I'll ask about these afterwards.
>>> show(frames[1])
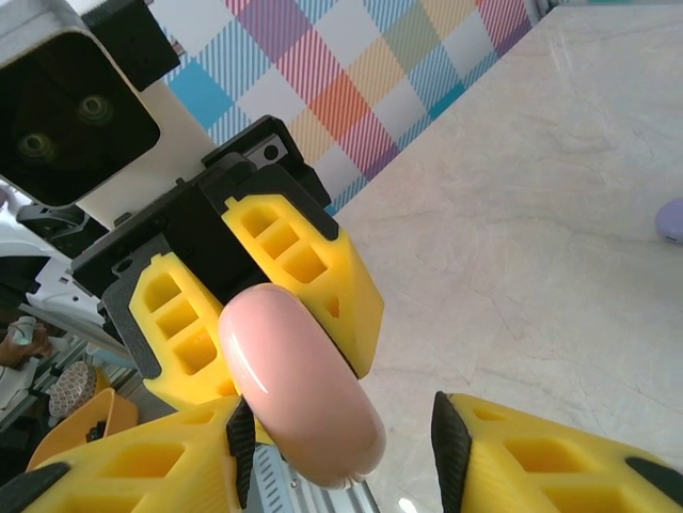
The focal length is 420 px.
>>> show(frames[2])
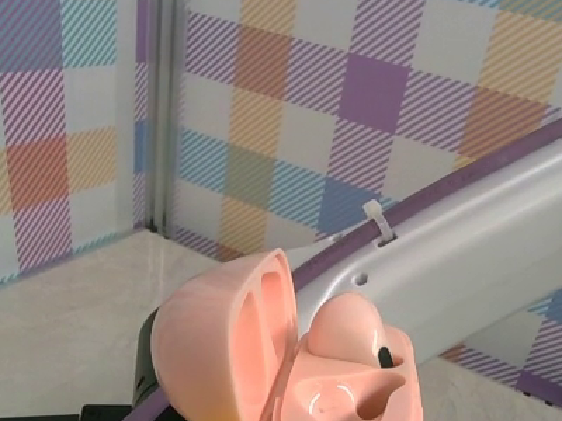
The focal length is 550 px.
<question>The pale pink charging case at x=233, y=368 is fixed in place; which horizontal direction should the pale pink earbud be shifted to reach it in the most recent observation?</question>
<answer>left</answer>
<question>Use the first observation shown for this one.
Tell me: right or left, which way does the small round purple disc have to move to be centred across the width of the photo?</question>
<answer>left</answer>
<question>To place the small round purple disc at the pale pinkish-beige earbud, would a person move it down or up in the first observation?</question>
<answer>down</answer>
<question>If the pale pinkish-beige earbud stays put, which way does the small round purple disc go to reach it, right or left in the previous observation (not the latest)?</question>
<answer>left</answer>
